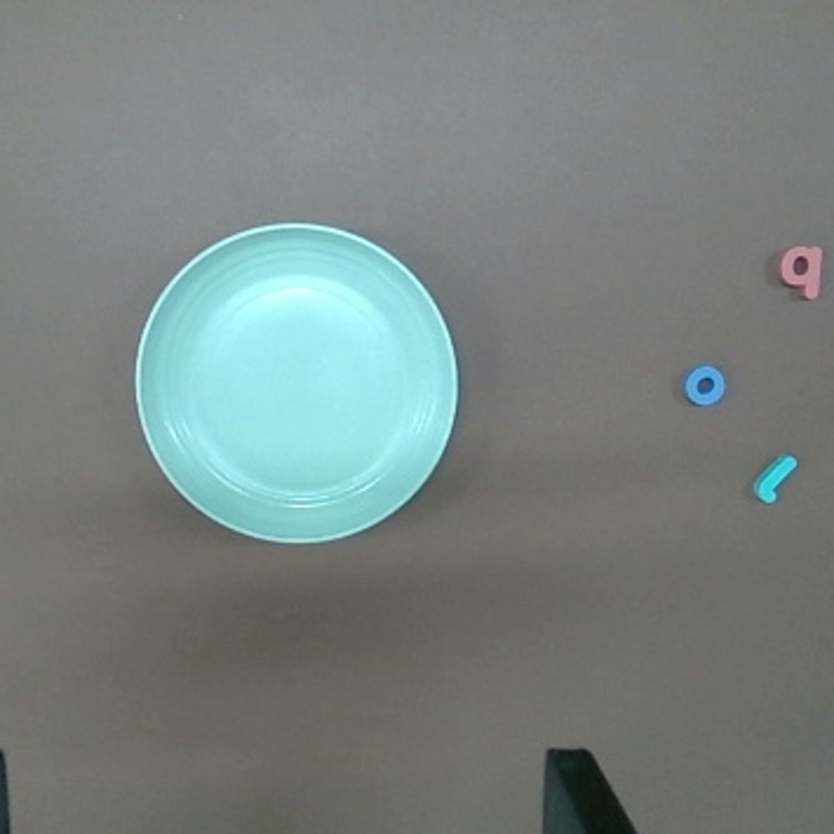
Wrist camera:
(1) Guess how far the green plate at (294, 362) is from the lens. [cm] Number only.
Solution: 57.7
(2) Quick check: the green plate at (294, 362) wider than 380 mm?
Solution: Nope
